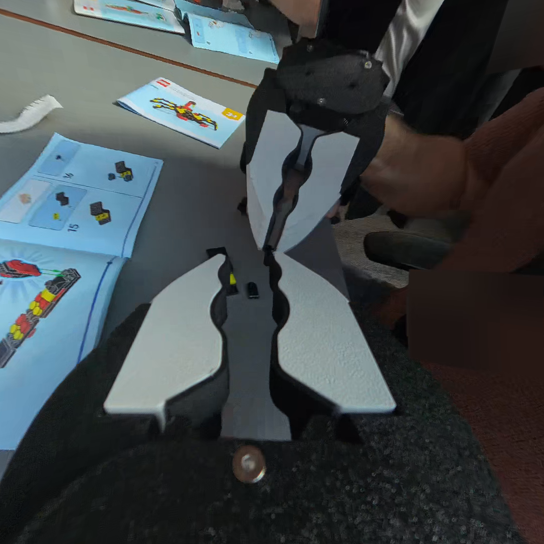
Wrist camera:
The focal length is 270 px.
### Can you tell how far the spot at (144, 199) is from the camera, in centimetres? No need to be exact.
25

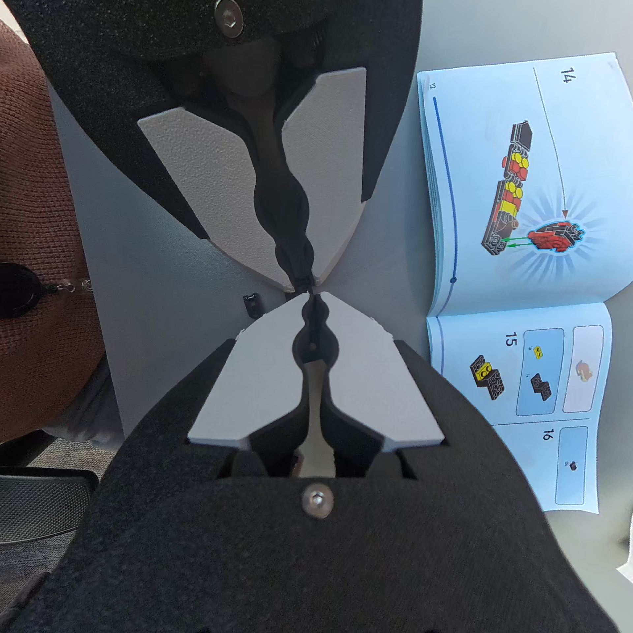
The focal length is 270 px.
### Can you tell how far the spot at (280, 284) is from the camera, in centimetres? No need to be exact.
13

